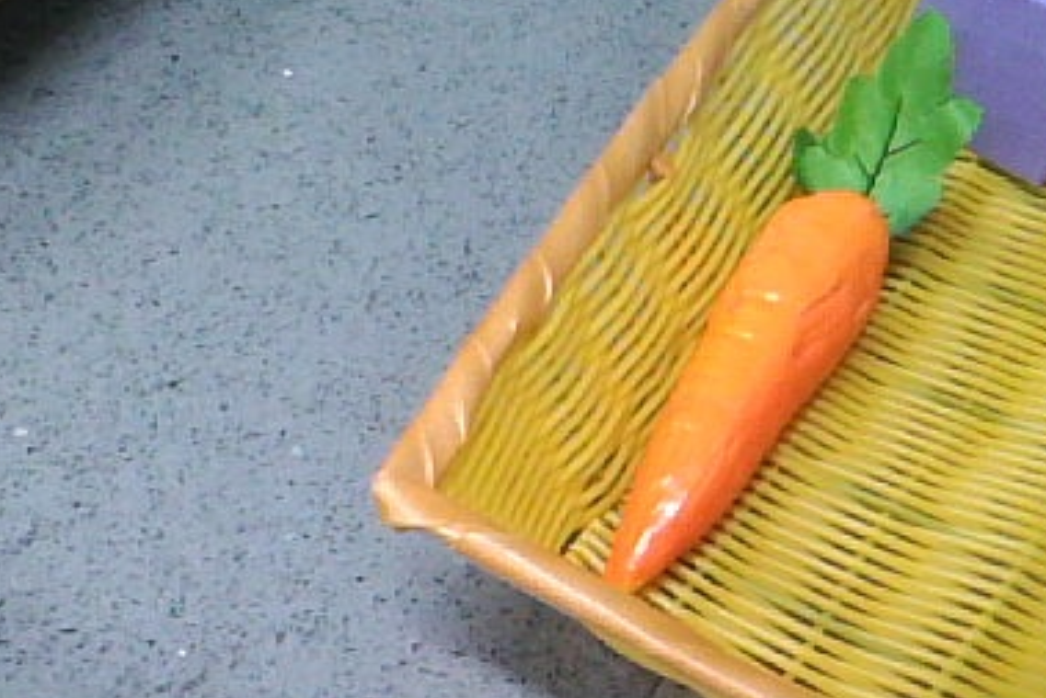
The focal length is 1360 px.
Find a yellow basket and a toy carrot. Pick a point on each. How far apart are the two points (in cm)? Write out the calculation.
Yellow basket: pixel (1003, 470), depth ≈ 37.7 cm
Toy carrot: pixel (793, 307), depth ≈ 36.6 cm
Difference across the image ≈ 7.5 cm
Depth difference = 37.7 − 36.6 = 1.1 cm
Distance = √(difference across the image² + depth difference²) = √(7.5² + 1.1²) = 7.6 cm
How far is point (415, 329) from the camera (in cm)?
41.8
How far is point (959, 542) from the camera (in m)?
0.362
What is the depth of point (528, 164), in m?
0.460
